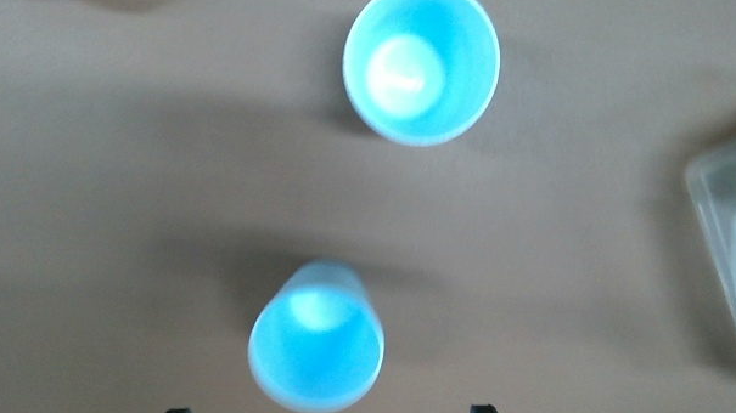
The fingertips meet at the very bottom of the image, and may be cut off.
To grasp the blue cup near x=422, y=45, the jaws have to slide right.
Projected onto the approach axis, the distance from the fingertips to the blue cup near x=422, y=45 comes to 6.0 inches.
In this camera frame, the fingers aim at the blue cup near x=422, y=45 once they move up.
